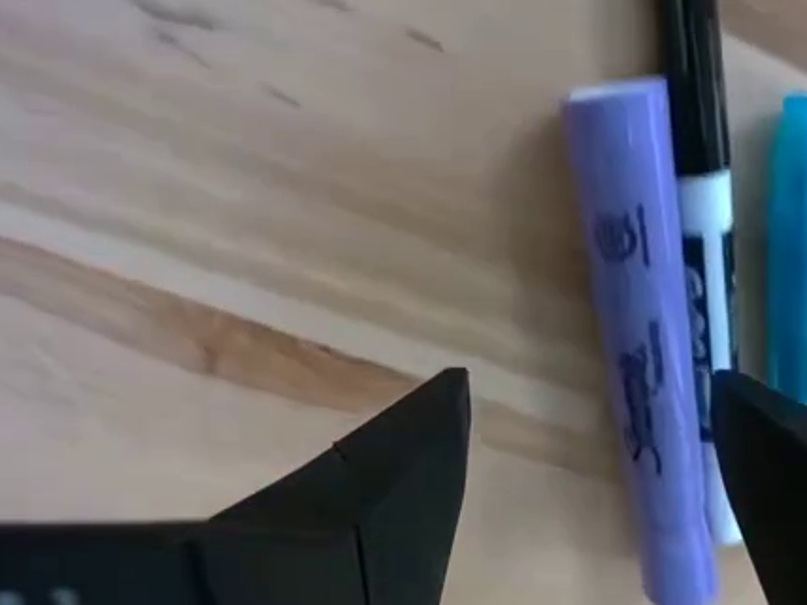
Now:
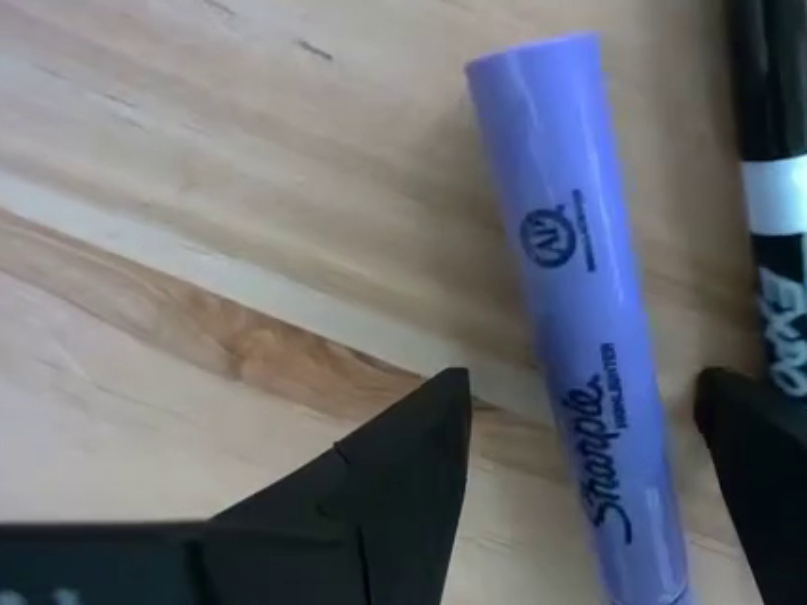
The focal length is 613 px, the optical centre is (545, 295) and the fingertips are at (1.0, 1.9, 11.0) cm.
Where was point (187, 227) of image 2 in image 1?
[166, 245]
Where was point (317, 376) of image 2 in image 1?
[287, 369]
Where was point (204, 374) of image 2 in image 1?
[185, 372]
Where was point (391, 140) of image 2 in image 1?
[350, 170]
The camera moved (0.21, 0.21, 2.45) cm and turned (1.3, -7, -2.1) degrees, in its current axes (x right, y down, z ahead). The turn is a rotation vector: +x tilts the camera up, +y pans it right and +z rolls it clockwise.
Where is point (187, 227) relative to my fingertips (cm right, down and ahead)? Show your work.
Same point in image 1: (166, 245)
Lens distortion: small
With the camera's turn undone = (166, 245) rotated by (-1.3, 7, 2.1) degrees = (265, 250)
Disparity in x = 265 − 187 = 78 px
Pixels from centre = 265 − 545 = -280 px
Depth = (focal length × move right − pixels from centre × move ahead) ÷ disparity = (613 × 0.21 − (-280) × 2.45) ÷ 78 = (128.73 − (-686)) ÷ 78 = 814.73 ÷ 78 = 10.4 cm
Right of the camera = (x − centre x) × depth ÷ focal length = (187 − 545) × 10.4 ÷ 613 = -6.1 cm
Down from the camera = (y − centre y) × depth ÷ focal length = (227 − 295) × 10.4 ÷ 613 = -1.2 cm
From the fingertips = (right, down, depth) − fingertips = (-6.1, -1.2, 10.4) − (1.0, 1.9, 11.0) = (-7.1, -3.1, -0.6) cm
Would closing now pinch that exact spot? no
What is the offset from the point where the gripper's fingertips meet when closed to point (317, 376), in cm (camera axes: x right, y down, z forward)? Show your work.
Same point in image 1: (287, 369)
Lens distortion: small
With the camera's turn undone = (287, 369) rotated by (-1.3, 7, 2.1) degrees = (368, 372)
Disparity in x = 368 − 317 = 51 px
Pixels from centre = 368 − 545 = -177 px
Depth = (focal length × move right − pixels from centre × move ahead) ÷ disparity = (613 × 0.21 − (-177) × 2.45) ÷ 51 = (128.73 − (-433.65)) ÷ 51 = 562.38 ÷ 51 = 11.0 cm
Right of the camera = (x − centre x) × depth ÷ focal length = (317 − 545) × 11.0 ÷ 613 = -4.1 cm
Down from the camera = (y − centre y) × depth ÷ focal length = (376 − 295) × 11.0 ÷ 613 = 1.5 cm
From the fingertips = (right, down, depth) − fingertips = (-4.1, 1.5, 11.0) − (1.0, 1.9, 11.0) = (-5.1, -0.4, 0.0) cm
Would closing now pinch that exact spot? no
